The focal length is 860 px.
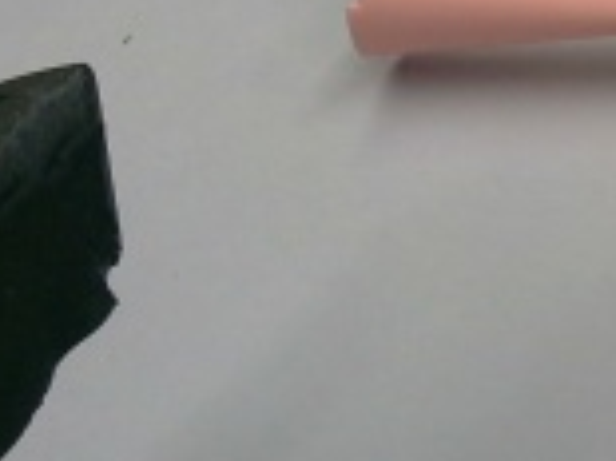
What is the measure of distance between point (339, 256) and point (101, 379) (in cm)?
5.8

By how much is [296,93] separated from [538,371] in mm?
119

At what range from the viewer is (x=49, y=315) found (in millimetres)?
89

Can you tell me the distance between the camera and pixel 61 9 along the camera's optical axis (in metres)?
0.325

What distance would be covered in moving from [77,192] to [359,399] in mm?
101

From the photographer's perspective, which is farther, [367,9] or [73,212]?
[367,9]

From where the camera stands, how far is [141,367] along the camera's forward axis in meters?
0.200

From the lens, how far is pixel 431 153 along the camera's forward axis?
0.728 ft

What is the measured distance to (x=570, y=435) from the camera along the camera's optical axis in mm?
160

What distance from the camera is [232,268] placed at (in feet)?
0.699

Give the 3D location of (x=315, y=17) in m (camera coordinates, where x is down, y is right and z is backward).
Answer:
(-0.070, 0.003, -0.280)

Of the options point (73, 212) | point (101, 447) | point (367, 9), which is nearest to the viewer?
point (73, 212)

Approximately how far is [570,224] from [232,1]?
0.516ft

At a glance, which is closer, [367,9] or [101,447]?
[101,447]

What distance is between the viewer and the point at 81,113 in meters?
0.092

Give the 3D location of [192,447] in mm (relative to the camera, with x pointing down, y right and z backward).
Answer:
(43, -22, -183)

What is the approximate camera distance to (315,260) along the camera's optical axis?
20.8 centimetres

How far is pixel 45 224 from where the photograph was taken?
0.286 feet

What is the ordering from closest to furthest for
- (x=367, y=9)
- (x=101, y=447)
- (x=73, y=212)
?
(x=73, y=212), (x=101, y=447), (x=367, y=9)

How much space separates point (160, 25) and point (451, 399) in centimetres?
18.2

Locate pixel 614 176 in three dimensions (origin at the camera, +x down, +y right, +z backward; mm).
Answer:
(-13, 74, -199)

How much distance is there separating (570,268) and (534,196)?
24 millimetres
